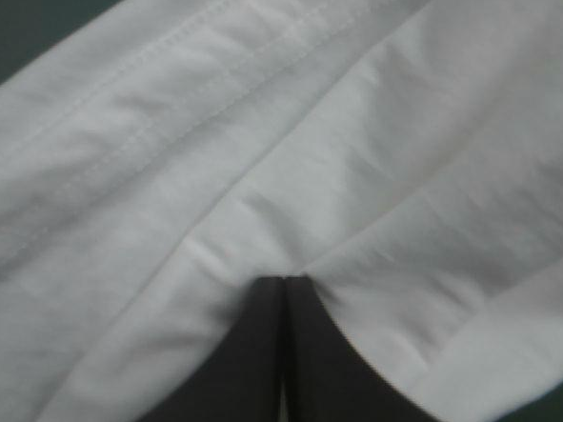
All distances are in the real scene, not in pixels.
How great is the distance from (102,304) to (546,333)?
0.13m

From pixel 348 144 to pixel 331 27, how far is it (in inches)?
1.23

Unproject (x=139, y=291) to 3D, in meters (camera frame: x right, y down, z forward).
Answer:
(-0.032, 0.018, 0.107)

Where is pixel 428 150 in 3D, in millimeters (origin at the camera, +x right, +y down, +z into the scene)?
(42, -17, 134)

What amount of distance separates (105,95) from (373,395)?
0.253 feet

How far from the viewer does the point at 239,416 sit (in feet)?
0.21

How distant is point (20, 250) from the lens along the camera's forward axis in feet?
0.32

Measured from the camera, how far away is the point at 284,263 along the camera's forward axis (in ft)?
0.39

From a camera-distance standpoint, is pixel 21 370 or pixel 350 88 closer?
pixel 21 370

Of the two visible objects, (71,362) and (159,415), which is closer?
(159,415)

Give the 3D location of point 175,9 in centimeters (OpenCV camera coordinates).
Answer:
(-2.4, -4.5, 10.4)

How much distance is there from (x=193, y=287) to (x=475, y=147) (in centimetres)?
9.1

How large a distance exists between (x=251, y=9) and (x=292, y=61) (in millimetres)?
16

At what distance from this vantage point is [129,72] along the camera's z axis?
0.330 feet

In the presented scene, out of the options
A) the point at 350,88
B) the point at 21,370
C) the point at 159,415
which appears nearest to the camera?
the point at 159,415

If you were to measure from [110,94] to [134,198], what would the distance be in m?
0.02

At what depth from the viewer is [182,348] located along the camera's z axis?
4.30 inches

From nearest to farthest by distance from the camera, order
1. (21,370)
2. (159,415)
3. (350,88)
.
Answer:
(159,415) < (21,370) < (350,88)

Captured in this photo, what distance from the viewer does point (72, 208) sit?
100mm

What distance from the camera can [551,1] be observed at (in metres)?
0.15

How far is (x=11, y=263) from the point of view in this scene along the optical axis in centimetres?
9.6

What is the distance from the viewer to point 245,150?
0.378 feet
